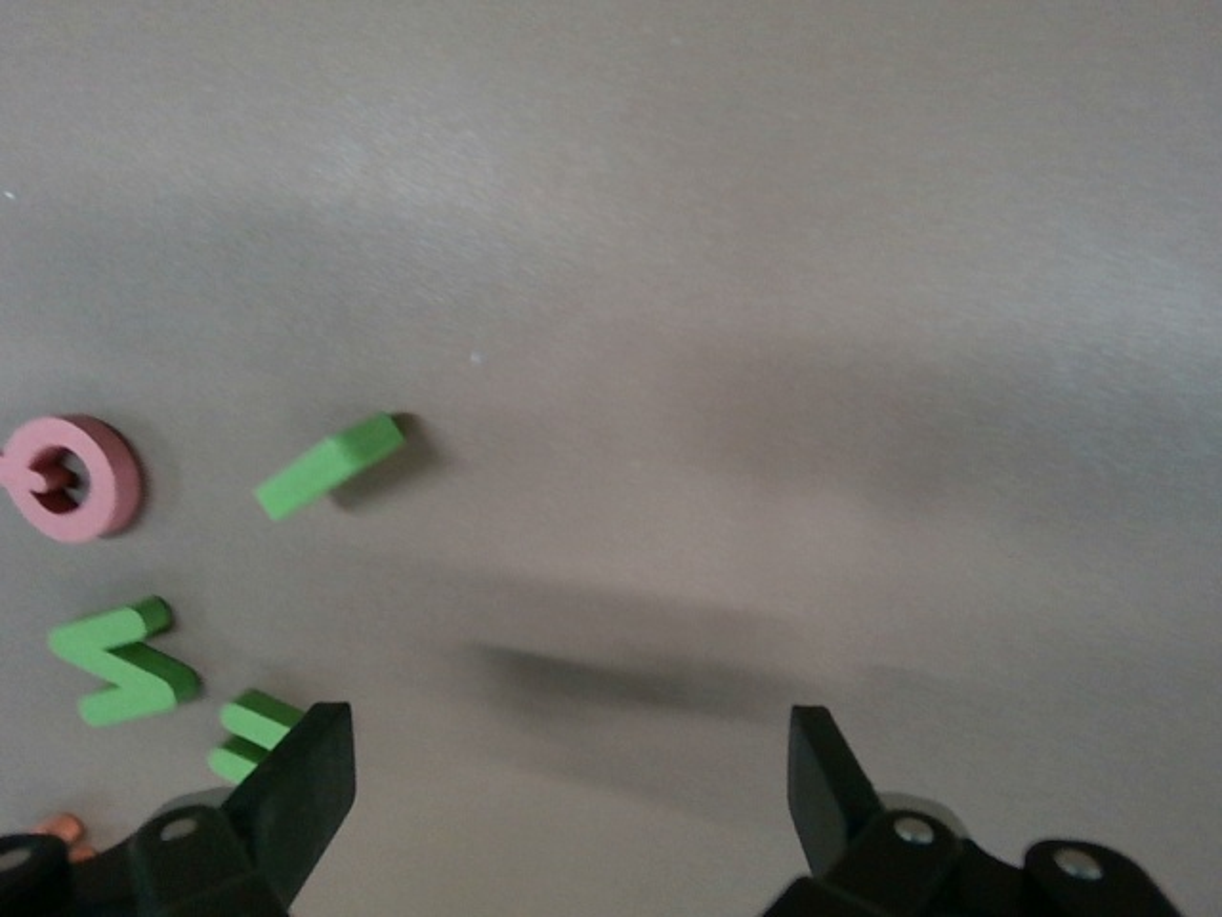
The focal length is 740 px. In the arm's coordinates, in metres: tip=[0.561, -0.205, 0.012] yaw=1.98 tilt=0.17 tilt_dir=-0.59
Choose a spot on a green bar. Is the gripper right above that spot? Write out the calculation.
Green bar: pixel (329, 469)
Going straight down, the gripper lands at: (587, 701)
Offset right in the picture ≈ -0.053 m
Offset up in the picture ≈ 0.062 m
Picture right, in the arm's axes = (cos(yaw), sin(yaw)) = (cos(1.98), sin(1.98)) = (-0.398, 0.917)
Picture up, in the arm's axes = (-sin(yaw), cos(yaw)) = (-0.917, -0.398)
Move = offset right × picture right + offset up × picture up = -0.053 × (-0.398, 0.917) + 0.062 × (-0.917, -0.398) = (-0.036, -0.073) m
New position = tip + move = (0.561, -0.205) + (-0.036, -0.073) = (0.525, -0.278) m
Distance to move = √((-0.036)² + (-0.073)²) = 0.081 m
Lined up (within 0.02 m)? 0.081 ≥ 0.02, so no
